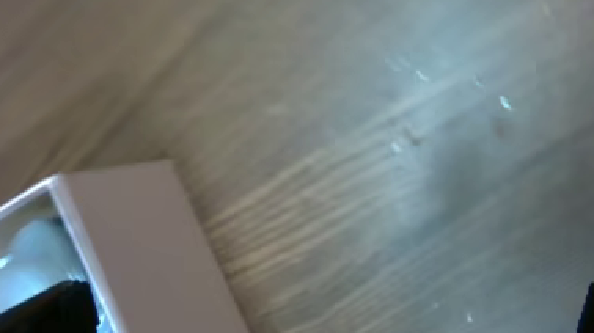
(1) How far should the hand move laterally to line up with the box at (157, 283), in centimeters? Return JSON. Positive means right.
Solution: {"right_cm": -10.1}
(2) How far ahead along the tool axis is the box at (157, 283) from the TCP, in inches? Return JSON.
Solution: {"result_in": 6.2}
